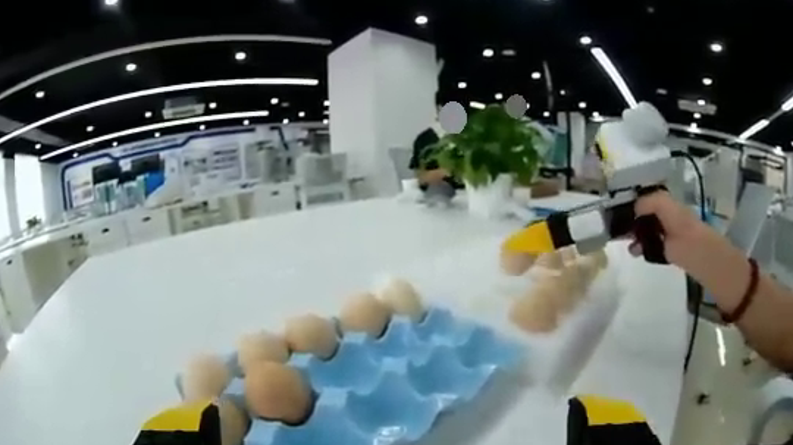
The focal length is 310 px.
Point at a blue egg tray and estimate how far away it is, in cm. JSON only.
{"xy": [384, 388], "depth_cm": 18.9}
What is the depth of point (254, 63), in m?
4.043
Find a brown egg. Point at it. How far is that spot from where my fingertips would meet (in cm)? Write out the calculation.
Where the fingertips would meet: at (381, 380), depth ≈ 12.4 cm
Brown egg: at (364, 315), depth ≈ 26.2 cm
Ahead = object depth - fingertip depth = 26.2 - 12.4 = 13.8 cm
Right of the fingertips ≈ -1.7 cm
Down from the fingertips ≈ -0.4 cm
Straight-line distance = sqrt(ahead^2 + right^2 + down^2) = sqrt(13.8^2 + (-1.7)^2 + (-0.4)^2) = 13.9 cm
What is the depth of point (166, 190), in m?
2.268
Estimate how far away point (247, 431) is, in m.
0.146
